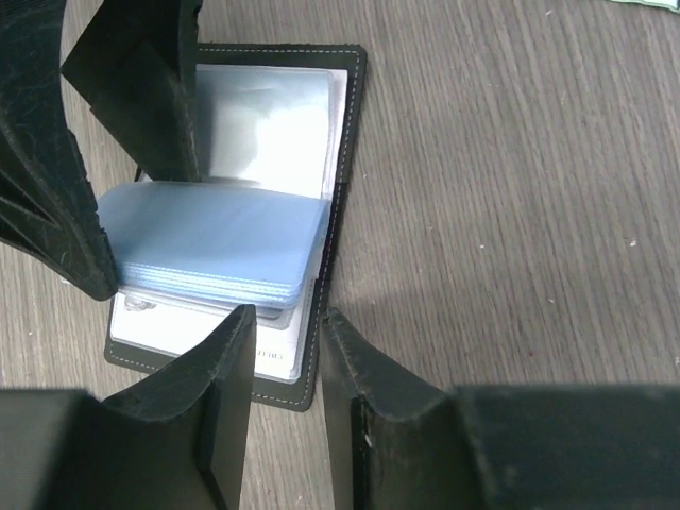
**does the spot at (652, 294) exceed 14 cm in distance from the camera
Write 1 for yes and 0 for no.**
1

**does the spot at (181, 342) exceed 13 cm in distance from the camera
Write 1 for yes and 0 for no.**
1

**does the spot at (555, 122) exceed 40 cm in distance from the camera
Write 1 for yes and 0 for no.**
0

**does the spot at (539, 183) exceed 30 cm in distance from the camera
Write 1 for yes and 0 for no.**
0

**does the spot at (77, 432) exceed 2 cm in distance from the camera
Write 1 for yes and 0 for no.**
1

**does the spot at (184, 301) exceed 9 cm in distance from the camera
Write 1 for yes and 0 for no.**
1

